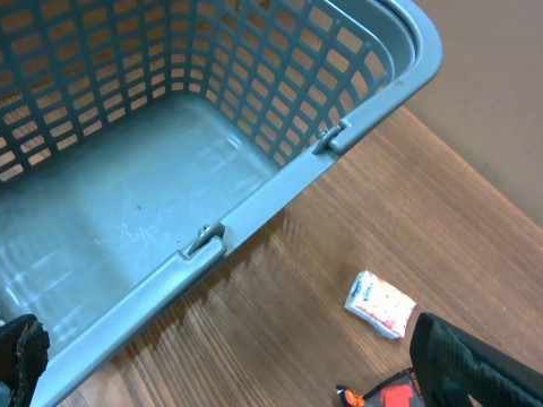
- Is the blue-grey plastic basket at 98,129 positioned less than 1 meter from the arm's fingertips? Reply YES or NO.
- YES.
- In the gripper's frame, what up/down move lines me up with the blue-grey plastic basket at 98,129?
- Down by 48 mm.
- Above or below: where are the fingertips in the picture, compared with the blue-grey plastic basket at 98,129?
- Below.
